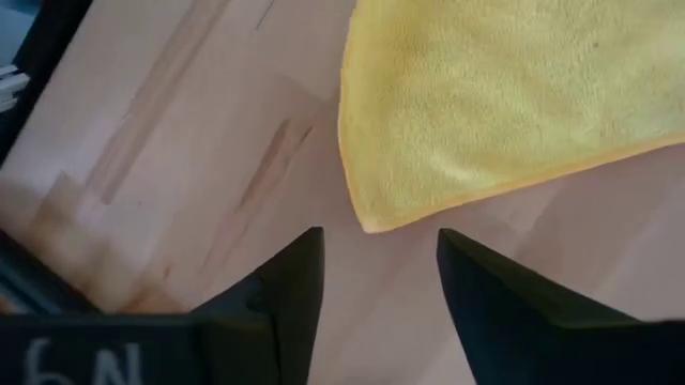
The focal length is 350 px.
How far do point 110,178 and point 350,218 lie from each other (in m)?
0.162

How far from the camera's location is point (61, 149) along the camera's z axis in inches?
9.20

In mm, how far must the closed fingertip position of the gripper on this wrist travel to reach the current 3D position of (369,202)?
92

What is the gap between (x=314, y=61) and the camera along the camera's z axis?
0.693ft

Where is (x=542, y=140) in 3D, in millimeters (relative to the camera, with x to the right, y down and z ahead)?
(110, -28, 189)

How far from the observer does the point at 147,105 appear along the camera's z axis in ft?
0.740

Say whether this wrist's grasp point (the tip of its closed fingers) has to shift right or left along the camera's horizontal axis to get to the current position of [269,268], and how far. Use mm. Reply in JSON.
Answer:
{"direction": "left", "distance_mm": 27}

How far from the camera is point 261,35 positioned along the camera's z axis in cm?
21.6

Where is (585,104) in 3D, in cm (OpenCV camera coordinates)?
(13.1, -4.7, 18.5)

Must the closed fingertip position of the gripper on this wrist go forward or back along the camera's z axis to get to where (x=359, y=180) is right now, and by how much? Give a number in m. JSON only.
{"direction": "forward", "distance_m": 0.091}

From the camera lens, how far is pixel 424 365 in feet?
0.668

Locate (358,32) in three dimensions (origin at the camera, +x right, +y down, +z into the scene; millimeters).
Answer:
(10, -91, 199)

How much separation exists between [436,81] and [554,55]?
65 millimetres

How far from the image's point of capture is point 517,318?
0.198ft

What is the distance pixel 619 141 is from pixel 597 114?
0.058 feet

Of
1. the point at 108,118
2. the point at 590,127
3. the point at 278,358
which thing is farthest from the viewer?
the point at 108,118

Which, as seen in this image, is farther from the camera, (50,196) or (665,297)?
(50,196)

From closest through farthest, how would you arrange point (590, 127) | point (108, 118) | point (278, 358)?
point (278, 358) < point (590, 127) < point (108, 118)

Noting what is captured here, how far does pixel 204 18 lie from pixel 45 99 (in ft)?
0.411

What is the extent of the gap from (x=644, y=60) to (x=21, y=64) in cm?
38.1

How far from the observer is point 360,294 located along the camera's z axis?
20.8 cm

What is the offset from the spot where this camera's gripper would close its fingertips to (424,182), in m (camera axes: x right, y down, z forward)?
(0.036, -0.024, 0.087)

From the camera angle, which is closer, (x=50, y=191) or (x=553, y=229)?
(x=553, y=229)

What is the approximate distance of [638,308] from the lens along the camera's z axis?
0.189 metres

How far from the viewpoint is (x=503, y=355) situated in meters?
0.065
